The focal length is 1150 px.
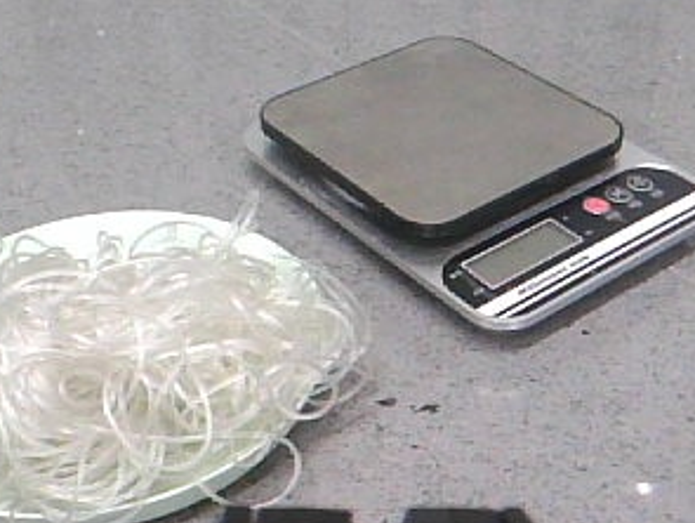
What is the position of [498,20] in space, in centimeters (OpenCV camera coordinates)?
(9.6, -15.3, 74.1)

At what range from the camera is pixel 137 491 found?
0.390m

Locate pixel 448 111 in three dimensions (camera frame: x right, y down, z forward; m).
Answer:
(0.050, -0.073, 0.571)

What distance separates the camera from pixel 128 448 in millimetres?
382

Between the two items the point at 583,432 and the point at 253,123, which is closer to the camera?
the point at 583,432

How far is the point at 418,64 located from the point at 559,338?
7.58 inches

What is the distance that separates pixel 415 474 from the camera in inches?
16.81

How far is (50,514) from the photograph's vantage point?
387 mm

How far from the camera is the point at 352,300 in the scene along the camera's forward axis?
0.506m

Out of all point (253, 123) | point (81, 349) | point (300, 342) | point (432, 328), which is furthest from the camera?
point (253, 123)

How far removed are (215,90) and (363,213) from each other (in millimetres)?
190

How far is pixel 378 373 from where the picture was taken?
0.473 meters

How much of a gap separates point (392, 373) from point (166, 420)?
117 mm

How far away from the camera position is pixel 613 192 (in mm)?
533

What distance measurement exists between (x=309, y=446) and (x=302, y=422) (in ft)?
0.045

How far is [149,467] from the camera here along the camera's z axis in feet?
1.276

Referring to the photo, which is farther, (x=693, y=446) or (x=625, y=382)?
(x=625, y=382)

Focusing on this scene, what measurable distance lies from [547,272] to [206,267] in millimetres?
152

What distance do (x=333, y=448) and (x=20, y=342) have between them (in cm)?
12.4

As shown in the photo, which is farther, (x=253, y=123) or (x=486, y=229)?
(x=253, y=123)

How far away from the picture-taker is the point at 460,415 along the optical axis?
0.452 m

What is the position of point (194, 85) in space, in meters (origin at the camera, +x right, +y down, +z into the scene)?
(-0.089, -0.102, 0.684)

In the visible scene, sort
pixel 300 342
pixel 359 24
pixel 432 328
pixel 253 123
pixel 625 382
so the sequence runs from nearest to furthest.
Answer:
pixel 300 342 < pixel 625 382 < pixel 432 328 < pixel 253 123 < pixel 359 24
